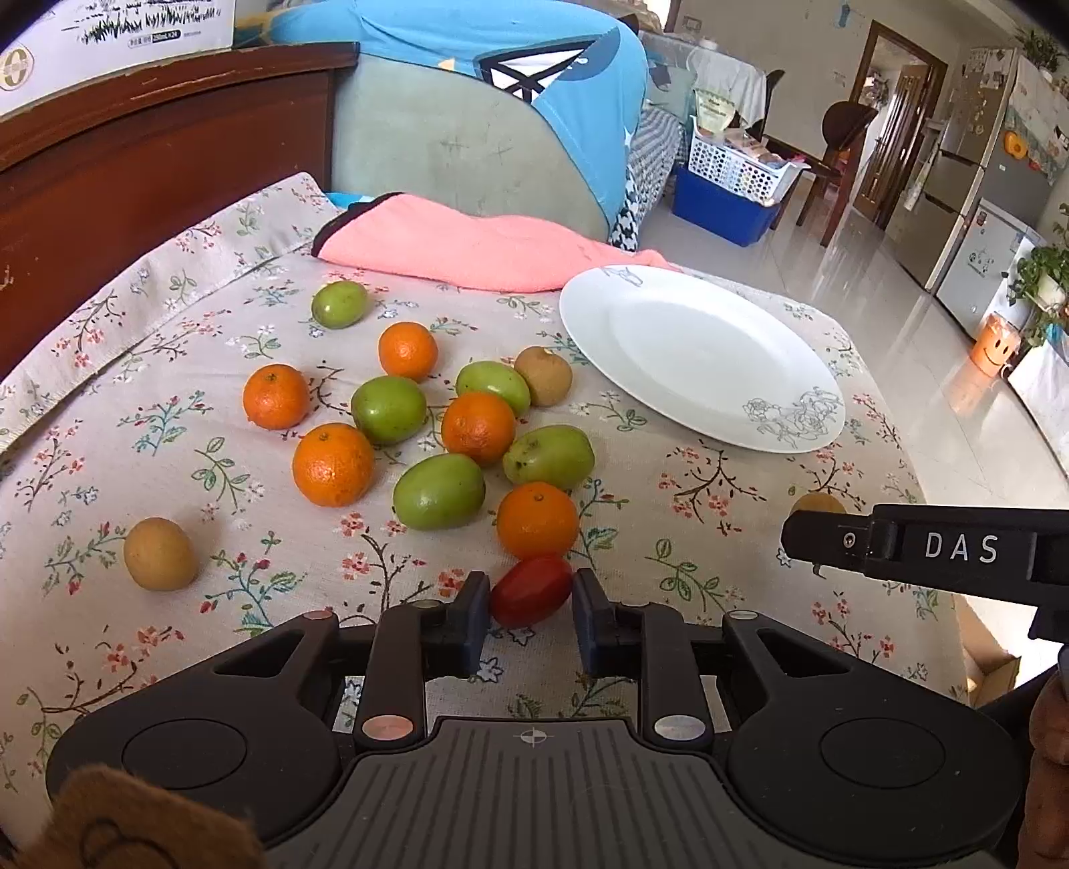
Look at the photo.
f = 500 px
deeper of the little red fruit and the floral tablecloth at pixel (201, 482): the floral tablecloth
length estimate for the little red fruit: 31 millimeters
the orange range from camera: 178 millimeters
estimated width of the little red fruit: 21 millimeters
